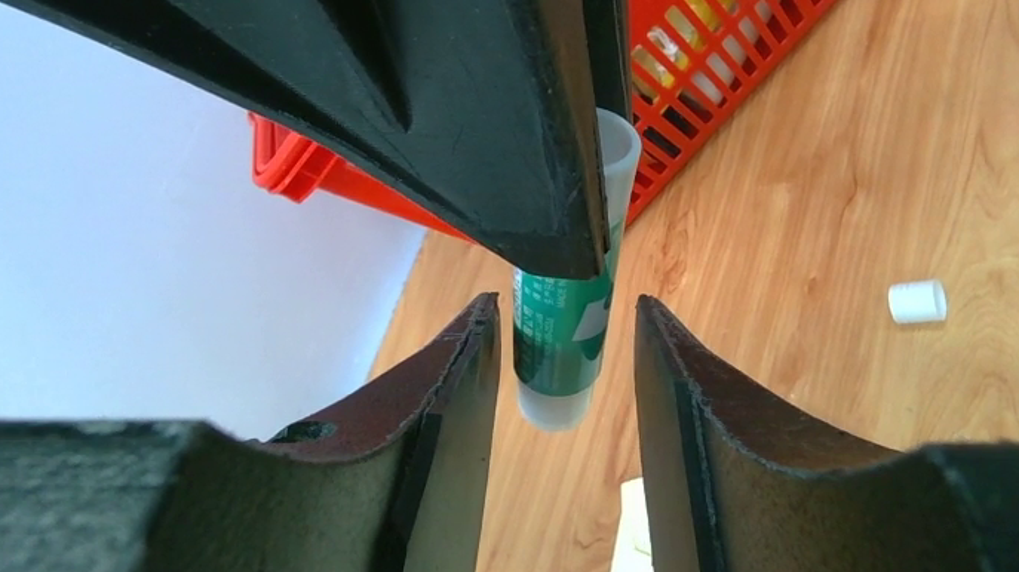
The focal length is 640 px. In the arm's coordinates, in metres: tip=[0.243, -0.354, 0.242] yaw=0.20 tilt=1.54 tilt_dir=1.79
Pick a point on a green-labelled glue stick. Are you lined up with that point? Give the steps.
Green-labelled glue stick: at (558, 306)
Going straight down, the gripper lands at: (919, 500)
Error right in the image ≈ 0.019 m, after correcting for the viewing angle (in raw pixels, the point is left of the landing spot)
Error up in the image ≈ -0.017 m, after correcting for the viewing angle (in raw pixels, the point is above the landing spot)
Image right, in the arm's axes = (cos(yaw), sin(yaw)) = (cos(0.20), sin(0.20)) = (0.980, 0.199)
Image up, in the arm's axes = (-sin(yaw), cos(yaw)) = (-0.199, 0.980)
Move = error right × image right + error up × image up = 0.019 × (0.980, 0.199) + (-0.017) × (-0.199, 0.980) = (0.022, -0.013) m
Target = tip + move = (0.243, -0.354) + (0.022, -0.013) = (0.265, -0.367) m
Distance to move = √(0.022² + (-0.013)²) = 0.026 m
Lined up (within 0.02 m)? 0.026 ≥ 0.02, so no
